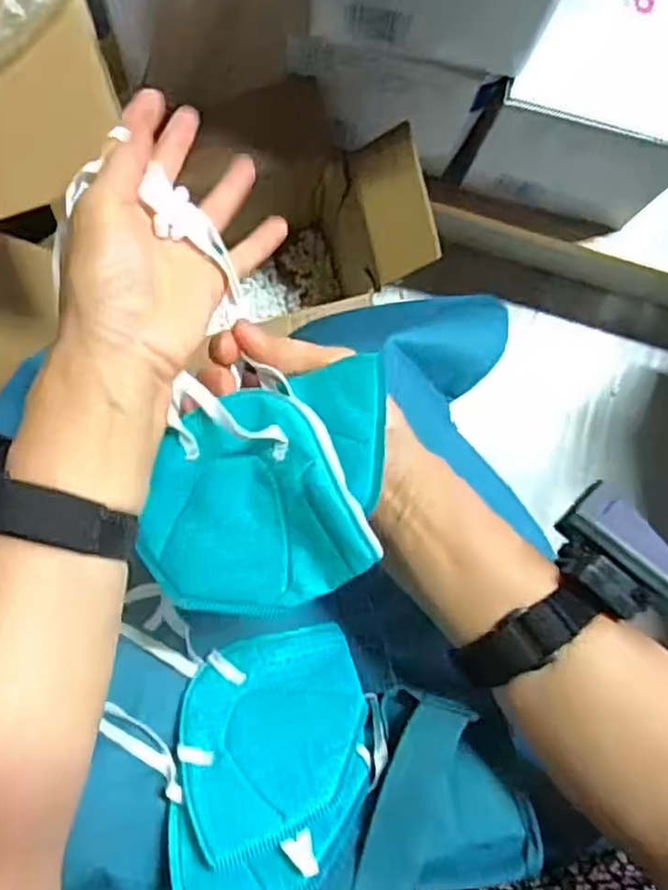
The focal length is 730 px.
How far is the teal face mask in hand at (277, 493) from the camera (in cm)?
36.2
